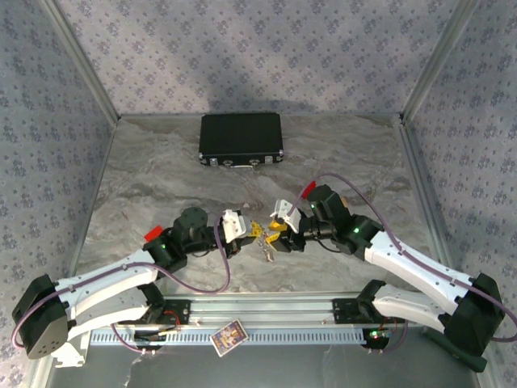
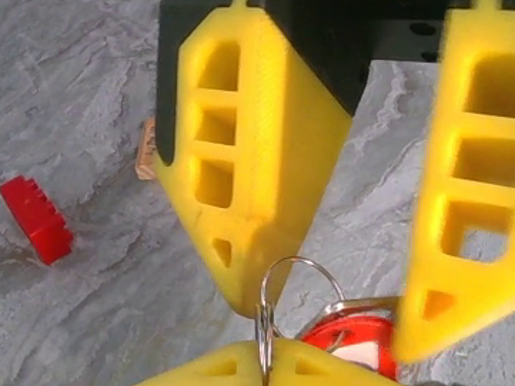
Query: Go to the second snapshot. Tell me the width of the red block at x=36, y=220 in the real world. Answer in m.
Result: 0.026 m
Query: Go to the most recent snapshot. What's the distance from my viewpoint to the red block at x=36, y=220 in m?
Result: 0.366 m
